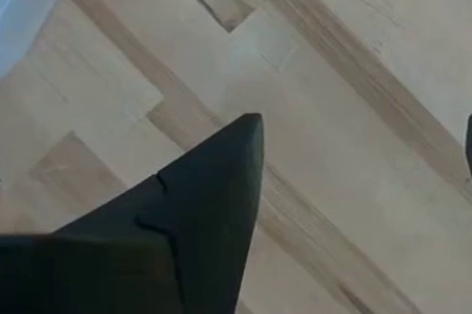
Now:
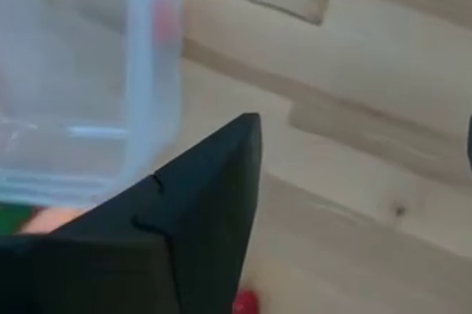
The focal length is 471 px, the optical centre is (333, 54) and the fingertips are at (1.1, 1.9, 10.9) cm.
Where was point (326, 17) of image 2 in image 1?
[239, 29]
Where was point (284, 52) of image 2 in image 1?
[180, 42]
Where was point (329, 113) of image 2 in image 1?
[197, 126]
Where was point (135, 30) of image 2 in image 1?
out of view
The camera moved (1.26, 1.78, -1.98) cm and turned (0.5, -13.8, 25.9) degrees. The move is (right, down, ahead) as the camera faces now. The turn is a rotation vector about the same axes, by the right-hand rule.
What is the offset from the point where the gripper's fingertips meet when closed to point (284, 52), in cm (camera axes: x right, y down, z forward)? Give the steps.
In image 1: (180, 42)
Lens distortion: small
Without the rotation = (180, 42) rotated by (-0.5, 13.8, -25.9) degrees = (305, 87)
Parallax in y = 87 - 52 = 35 px
Pixels from centre = 87 - 54 = 33 px
Depth = (focal length * move down - pixels from centre * move ahead) / parallax = (471 * 1.78 - 33 * (-1.98)) / 35 = (838.38 - (-65.34)) / 35 = 903.72 / 35 = 25.8 cm
Right of the camera = (x - centre x) * depth / focal length = (284 - 333) * 25.8 / 471 = -2.7 cm
Down from the camera = (y - centre y) * depth / focal length = (52 - 54) * 25.8 / 471 = -0.1 cm
From the fingertips = (right, down, depth) - fingertips = (-2.7, -0.1, 25.8) - (1.1, 1.9, 10.9) = (-3.8, -2.0, 14.9) cm
Between the fingers? no
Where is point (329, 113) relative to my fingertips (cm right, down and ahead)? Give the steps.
In image 1: (197, 126)
Lens distortion: small
Without the rotation = (197, 126) rotated by (-0.5, 13.8, -25.9) degrees = (354, 154)
Parallax in y = 154 - 113 = 41 px
Pixels from centre = 154 - 54 = 100 px
Depth = (focal length * move down - pixels from centre * move ahead) / parallax = (471 * 1.78 - 100 * (-1.98)) / 41 = (838.38 - (-198)) / 41 = 1036.38 / 41 = 25.3 cm
Right of the camera = (x - centre x) * depth / focal length = (329 - 333) * 25.3 / 471 = -0.2 cm
Down from the camera = (y - centre y) * depth / focal length = (113 - 54) * 25.3 / 471 = 3.2 cm
From the fingertips = (right, down, depth) - fingertips = (-0.2, 3.2, 25.3) - (1.1, 1.9, 10.9) = (-1.3, 1.3, 14.4) cm
Between the fingers? no
